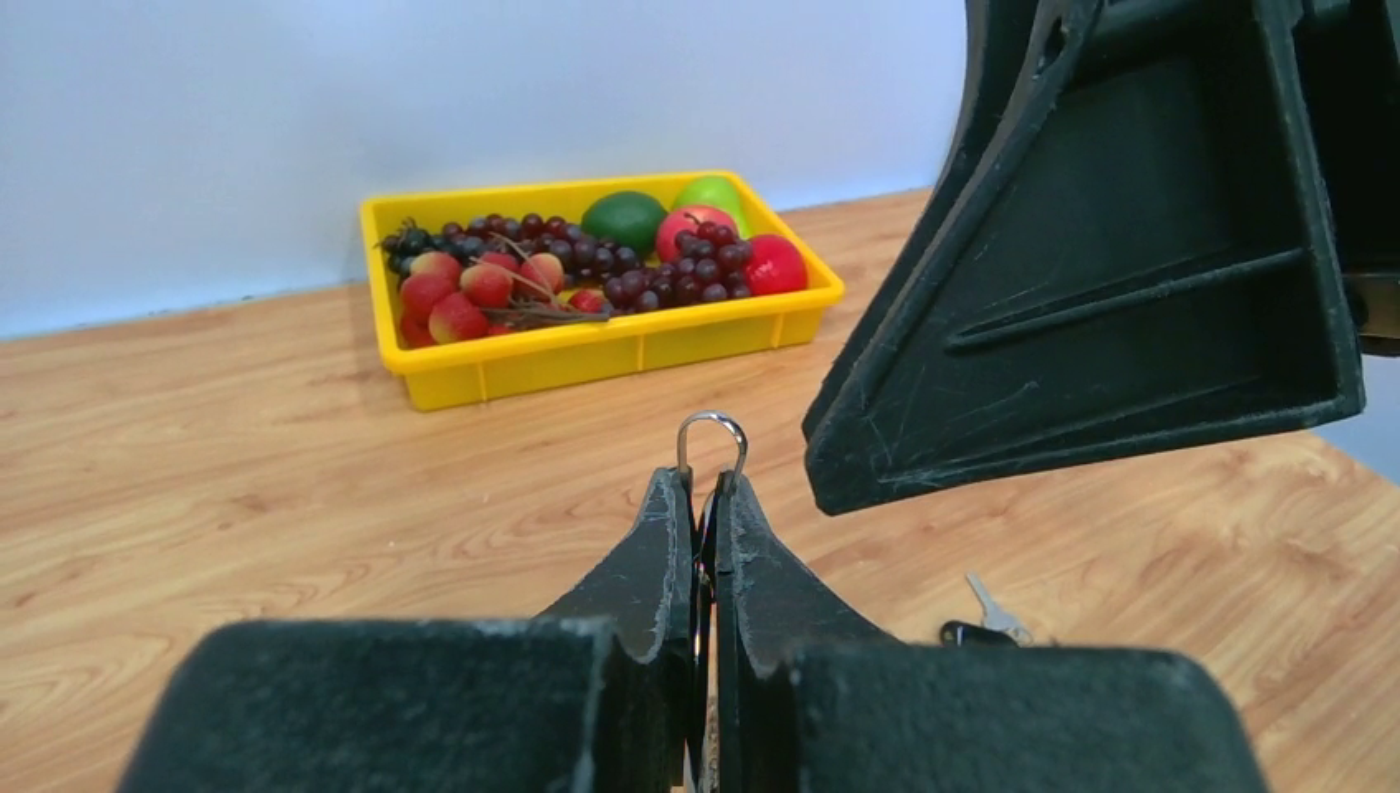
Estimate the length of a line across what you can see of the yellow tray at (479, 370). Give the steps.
Physical span ≈ 36.9 cm
Edge pixels: (374, 308), (805, 244)
Span in the image = √((805 - 374)² + (308 - 244)²) = 436 px
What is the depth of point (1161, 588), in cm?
48.2
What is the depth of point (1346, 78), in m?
0.098
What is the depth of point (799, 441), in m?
0.554
